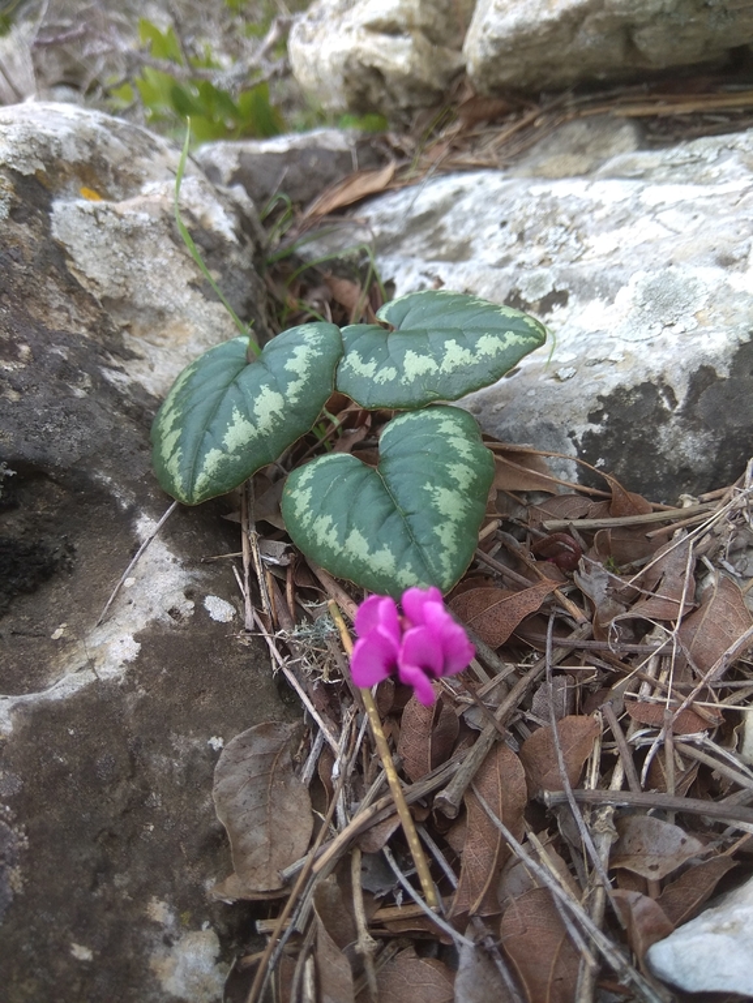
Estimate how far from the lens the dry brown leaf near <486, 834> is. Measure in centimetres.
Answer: 21.5cm or so.
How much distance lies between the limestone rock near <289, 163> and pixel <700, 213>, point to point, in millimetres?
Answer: Roughly 251mm in a straight line.
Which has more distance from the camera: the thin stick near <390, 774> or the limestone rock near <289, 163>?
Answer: Probably the limestone rock.
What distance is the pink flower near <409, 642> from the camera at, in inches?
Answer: 7.8in or so.
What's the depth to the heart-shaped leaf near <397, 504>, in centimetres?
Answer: 24.2cm, roughly.
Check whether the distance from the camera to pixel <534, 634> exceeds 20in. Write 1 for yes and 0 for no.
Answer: 0
